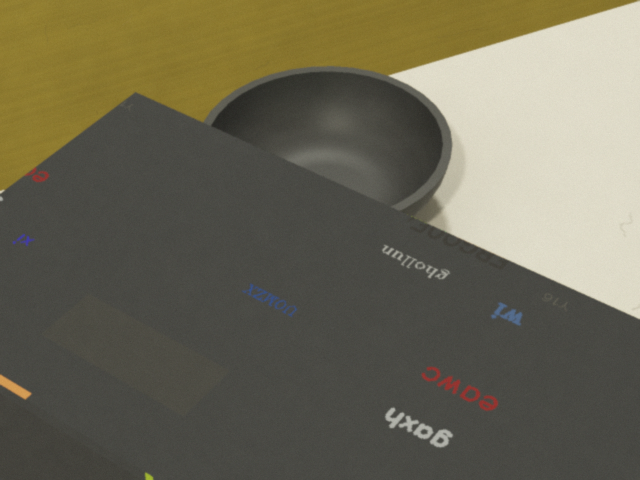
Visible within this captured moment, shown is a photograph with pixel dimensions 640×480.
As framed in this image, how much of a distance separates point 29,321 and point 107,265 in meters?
0.015

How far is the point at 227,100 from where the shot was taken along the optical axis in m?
0.458

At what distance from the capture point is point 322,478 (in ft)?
0.584

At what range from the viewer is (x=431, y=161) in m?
0.447

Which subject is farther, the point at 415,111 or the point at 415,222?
the point at 415,111

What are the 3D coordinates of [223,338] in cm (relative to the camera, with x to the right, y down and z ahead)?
(-1.3, 1.4, 19.6)

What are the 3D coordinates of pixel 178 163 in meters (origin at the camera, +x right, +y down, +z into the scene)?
(-0.023, -0.012, 0.225)

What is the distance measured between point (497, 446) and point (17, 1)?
1.798 feet

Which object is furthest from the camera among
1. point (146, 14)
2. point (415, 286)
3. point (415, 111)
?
point (146, 14)

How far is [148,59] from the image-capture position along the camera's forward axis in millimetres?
737

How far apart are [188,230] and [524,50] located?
1.074 feet

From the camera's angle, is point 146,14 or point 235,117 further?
point 146,14

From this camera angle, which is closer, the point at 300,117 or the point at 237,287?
the point at 237,287

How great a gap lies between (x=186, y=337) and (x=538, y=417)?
50mm

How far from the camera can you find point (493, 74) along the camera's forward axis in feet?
1.667

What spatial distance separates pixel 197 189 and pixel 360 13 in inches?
22.56

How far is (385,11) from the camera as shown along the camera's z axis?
786 mm

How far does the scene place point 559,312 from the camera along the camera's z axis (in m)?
0.198

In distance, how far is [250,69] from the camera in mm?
770

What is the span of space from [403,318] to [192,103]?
582 mm

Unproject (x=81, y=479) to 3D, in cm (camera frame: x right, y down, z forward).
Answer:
(-3.2, 3.3, 19.1)

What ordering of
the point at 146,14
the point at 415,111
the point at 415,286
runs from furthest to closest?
the point at 146,14 > the point at 415,111 > the point at 415,286

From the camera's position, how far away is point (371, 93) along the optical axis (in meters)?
0.468
